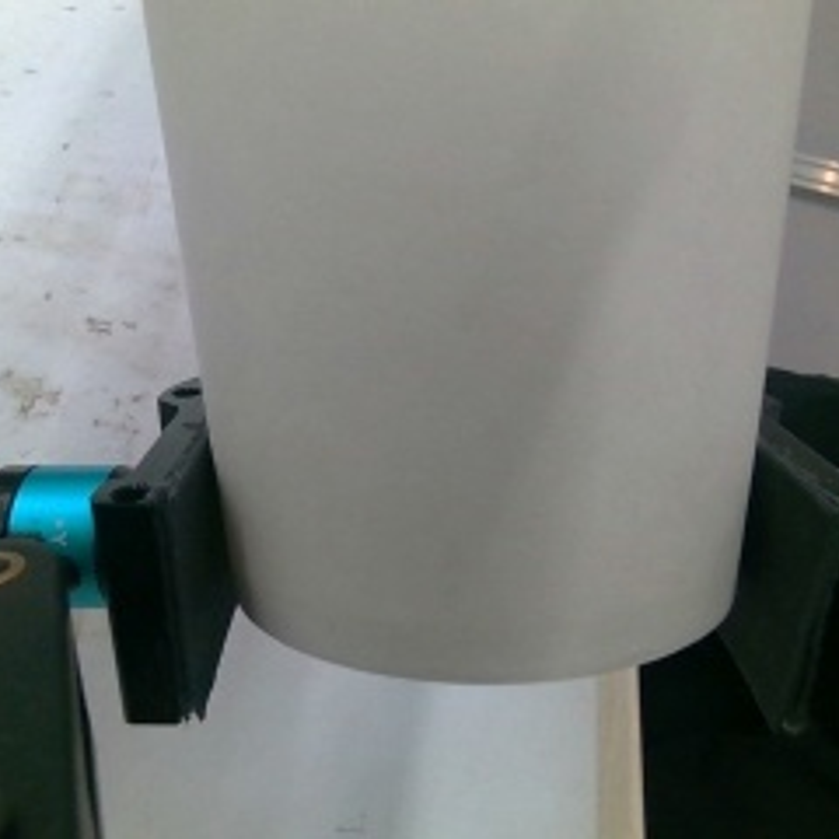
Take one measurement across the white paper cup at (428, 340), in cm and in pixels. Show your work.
Real span ≈ 5.1 cm
Opposite edges: (197, 340), (767, 340)
Apparent span = 767 - 197 = 570 px
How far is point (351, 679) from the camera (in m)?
0.200
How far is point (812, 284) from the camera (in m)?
1.063
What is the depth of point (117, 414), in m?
0.229
